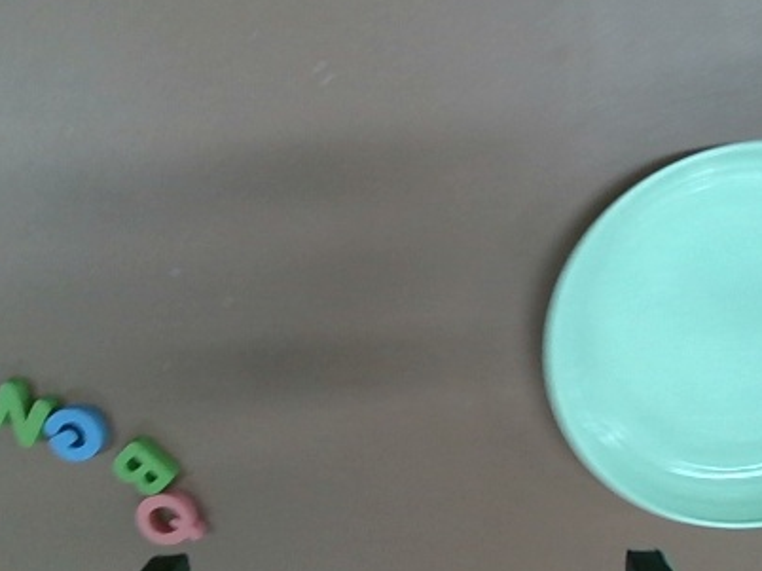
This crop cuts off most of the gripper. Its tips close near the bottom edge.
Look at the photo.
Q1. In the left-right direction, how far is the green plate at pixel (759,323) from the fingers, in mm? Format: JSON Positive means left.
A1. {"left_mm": -167}

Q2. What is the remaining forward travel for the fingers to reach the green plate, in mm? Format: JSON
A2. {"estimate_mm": 213}

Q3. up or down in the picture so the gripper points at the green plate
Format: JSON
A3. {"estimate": "up"}

